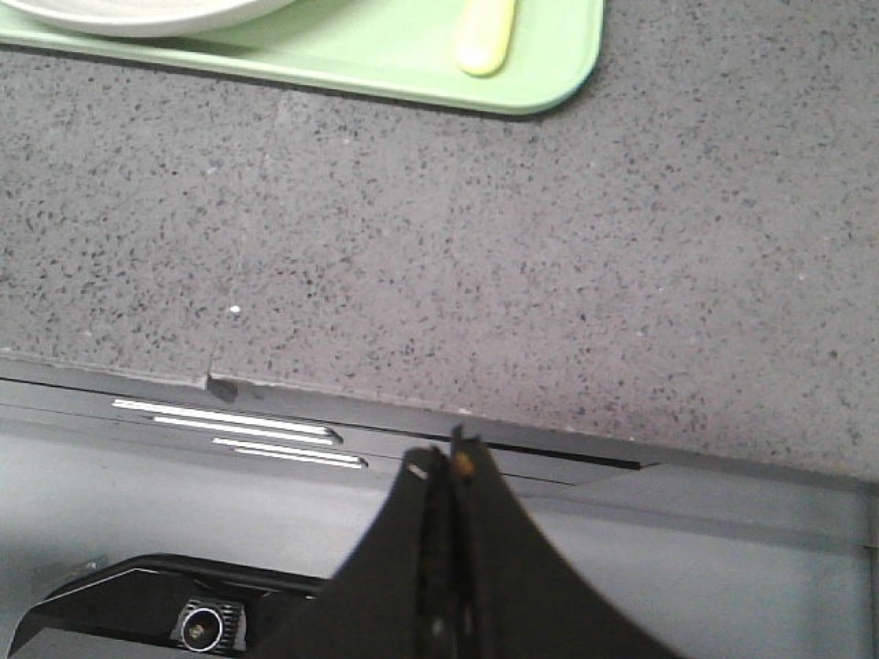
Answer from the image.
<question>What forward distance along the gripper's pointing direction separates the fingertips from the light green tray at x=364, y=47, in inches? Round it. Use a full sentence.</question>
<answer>The fingertips would come level with the light green tray at x=364, y=47 after a forward move of 9 in.</answer>
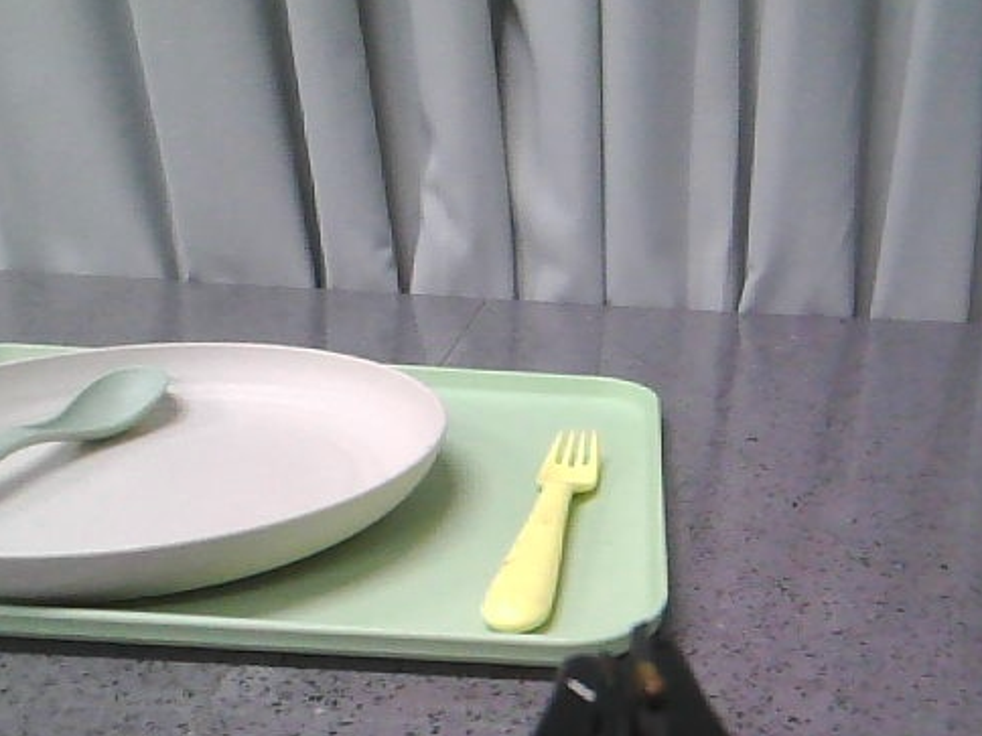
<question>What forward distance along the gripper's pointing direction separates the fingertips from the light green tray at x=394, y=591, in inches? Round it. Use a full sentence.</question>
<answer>The fingertips would come level with the light green tray at x=394, y=591 after a forward move of 8 in.</answer>
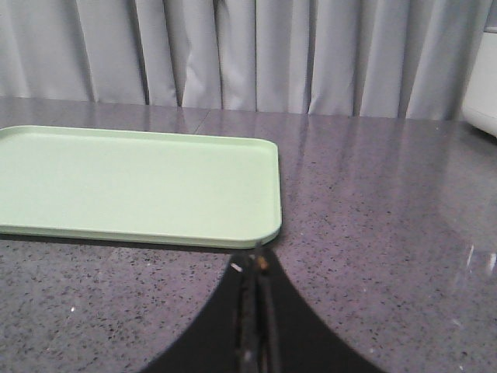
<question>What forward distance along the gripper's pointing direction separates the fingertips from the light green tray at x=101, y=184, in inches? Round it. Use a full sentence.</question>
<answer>The fingertips would come level with the light green tray at x=101, y=184 after a forward move of 11 in.</answer>
